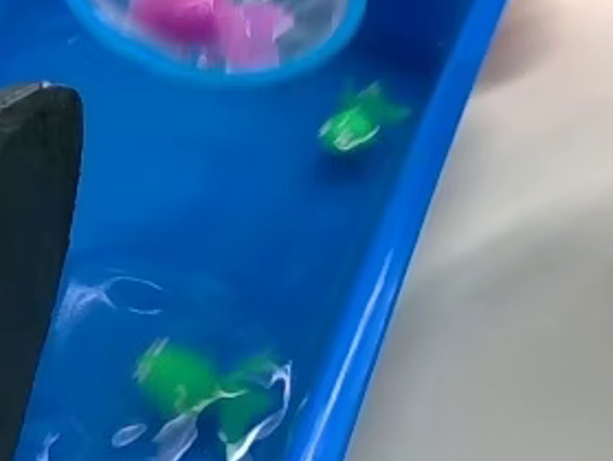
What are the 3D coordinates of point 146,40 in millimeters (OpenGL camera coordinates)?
(-42, 50, -223)

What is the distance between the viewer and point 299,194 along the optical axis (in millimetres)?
269

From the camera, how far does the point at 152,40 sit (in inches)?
8.84

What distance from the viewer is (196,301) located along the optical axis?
242 mm

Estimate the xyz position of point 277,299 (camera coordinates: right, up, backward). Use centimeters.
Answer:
(-0.8, -1.9, -25.0)

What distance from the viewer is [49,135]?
85 mm

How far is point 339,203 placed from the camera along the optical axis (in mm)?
273

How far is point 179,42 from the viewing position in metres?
0.222

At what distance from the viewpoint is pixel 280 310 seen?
0.248 m

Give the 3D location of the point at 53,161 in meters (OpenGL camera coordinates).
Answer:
(-0.025, 0.007, -0.087)

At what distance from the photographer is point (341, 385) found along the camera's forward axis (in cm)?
16.2

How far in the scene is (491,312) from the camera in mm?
274
